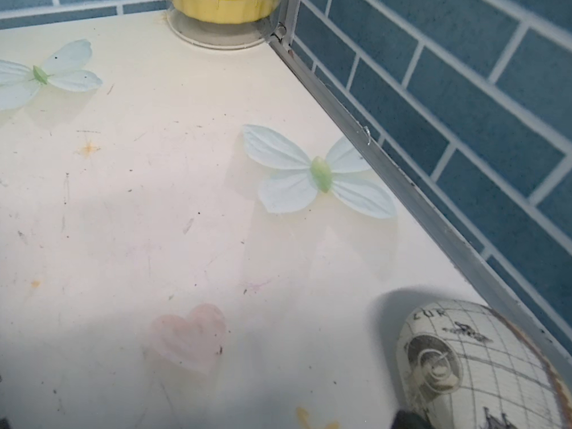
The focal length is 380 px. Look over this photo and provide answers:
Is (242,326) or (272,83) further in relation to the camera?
(272,83)

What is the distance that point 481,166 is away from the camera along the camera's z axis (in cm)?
32.1

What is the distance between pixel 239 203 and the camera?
0.251m

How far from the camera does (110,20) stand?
37.2 cm

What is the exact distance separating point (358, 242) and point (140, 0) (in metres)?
0.336

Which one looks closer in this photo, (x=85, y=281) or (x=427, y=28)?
(x=85, y=281)

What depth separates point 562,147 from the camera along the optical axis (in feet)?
0.906

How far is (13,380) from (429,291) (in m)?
0.220

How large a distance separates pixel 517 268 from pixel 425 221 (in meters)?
0.078

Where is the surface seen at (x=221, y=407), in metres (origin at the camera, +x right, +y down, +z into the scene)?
(-0.030, 0.081, 0.171)

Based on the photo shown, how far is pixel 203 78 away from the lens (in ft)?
1.091

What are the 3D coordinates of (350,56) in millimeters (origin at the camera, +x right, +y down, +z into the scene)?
(58, -145, 404)

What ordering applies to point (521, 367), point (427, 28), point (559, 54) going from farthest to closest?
point (427, 28)
point (559, 54)
point (521, 367)

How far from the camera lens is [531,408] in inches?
6.64

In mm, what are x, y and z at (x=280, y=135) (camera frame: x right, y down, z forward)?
(-7, -56, 302)

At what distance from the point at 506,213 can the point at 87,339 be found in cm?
28.6

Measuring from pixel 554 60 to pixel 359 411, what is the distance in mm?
222

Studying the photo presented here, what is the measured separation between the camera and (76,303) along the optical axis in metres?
0.180

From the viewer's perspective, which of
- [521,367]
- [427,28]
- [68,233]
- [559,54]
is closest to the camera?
[521,367]

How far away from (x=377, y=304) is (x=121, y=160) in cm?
18.2

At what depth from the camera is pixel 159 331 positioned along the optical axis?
184 mm

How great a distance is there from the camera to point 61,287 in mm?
183
